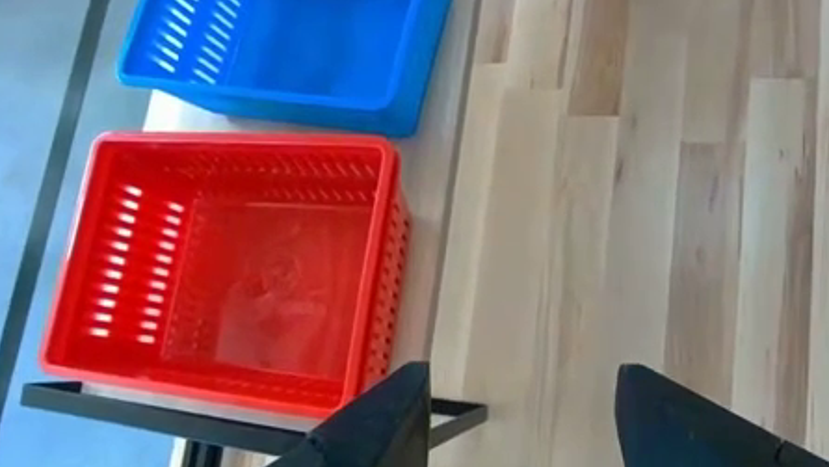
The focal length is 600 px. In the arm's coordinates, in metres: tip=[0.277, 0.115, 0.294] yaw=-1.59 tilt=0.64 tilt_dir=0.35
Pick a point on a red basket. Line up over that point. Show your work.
Red basket: at (225, 274)
Spot straight below the gripper: (618, 424)
Offset right in the picture ≈ -0.192 m
Offset up in the picture ≈ 0.075 m
Picture right, in the arm's axes = (cos(yaw), sin(yaw)) = (cos(-1.59), sin(-1.59)) = (-0.019, -1.000)
Picture up, in the arm's axes = (-sin(yaw), cos(yaw)) = (1.000, -0.019)
Move = offset right × picture right + offset up × picture up = -0.192 × (-0.019, -1.000) + 0.075 × (1.000, -0.019) = (0.079, 0.191) m
Target = tip + move = (0.277, 0.115) + (0.079, 0.191) = (0.356, 0.306) m
Distance to move = √(0.079² + 0.191²) = 0.207 m
Lined up to begin with (within 0.02 m)? 0.207 ≥ 0.02, so no
